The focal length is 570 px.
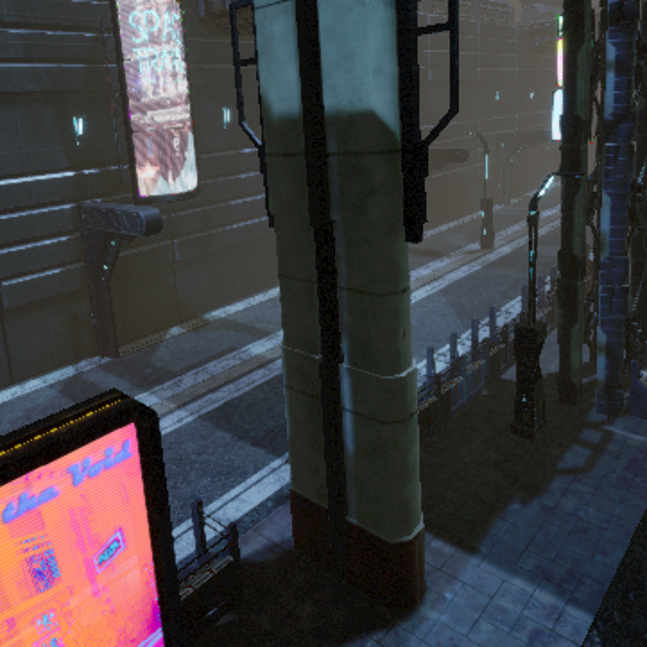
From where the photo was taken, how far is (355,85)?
6636 millimetres

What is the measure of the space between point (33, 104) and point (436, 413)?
13.6 metres

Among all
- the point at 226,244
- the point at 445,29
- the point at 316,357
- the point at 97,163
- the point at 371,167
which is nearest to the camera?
the point at 445,29

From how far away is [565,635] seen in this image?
890cm

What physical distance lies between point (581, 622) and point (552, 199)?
35.9 metres

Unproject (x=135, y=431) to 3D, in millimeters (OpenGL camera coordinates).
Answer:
(-1744, -942, -5366)

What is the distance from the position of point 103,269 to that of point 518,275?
1639cm

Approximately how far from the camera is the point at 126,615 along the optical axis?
922 cm

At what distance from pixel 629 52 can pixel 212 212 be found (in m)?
14.0

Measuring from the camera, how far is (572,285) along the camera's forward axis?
13.4 meters

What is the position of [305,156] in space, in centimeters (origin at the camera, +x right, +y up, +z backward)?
(-25, 223, -732)

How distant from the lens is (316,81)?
6919 mm

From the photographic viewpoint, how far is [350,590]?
9.62 meters

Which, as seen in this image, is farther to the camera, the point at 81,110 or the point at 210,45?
the point at 210,45

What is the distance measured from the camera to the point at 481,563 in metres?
10.1

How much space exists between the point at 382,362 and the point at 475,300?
14.7 m

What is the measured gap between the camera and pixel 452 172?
112 feet

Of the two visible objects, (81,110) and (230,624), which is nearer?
(230,624)

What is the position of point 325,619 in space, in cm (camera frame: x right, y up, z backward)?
(-4, -411, -915)

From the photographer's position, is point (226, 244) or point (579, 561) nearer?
point (579, 561)

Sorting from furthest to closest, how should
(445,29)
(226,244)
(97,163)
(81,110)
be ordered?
(226,244) > (97,163) > (81,110) > (445,29)

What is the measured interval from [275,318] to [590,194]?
36.5 feet

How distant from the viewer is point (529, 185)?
144 ft
